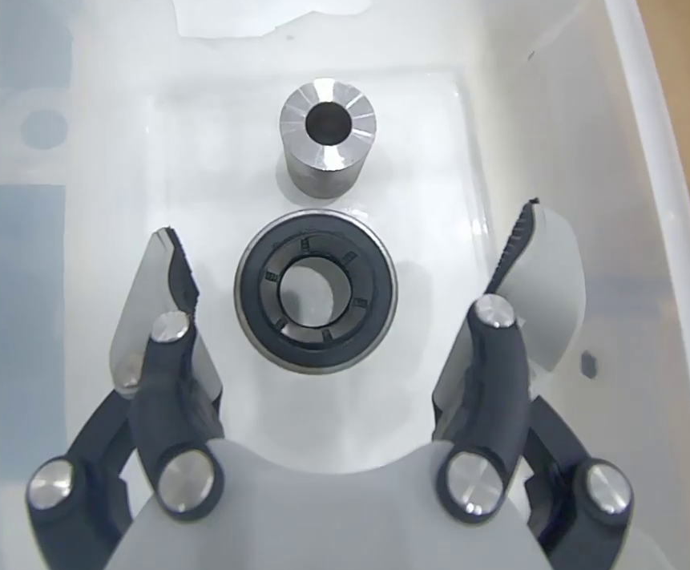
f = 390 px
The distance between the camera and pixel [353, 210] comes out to 19.3cm.
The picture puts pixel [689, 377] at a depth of 10.4cm.
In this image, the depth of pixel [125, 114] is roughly 18.2cm.
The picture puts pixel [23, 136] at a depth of 10.4cm.
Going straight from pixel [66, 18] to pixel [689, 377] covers 23.3cm.
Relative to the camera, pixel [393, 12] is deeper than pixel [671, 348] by 4.1cm.
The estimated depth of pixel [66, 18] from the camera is 12.2cm.
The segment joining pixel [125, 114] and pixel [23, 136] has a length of 9.1cm.
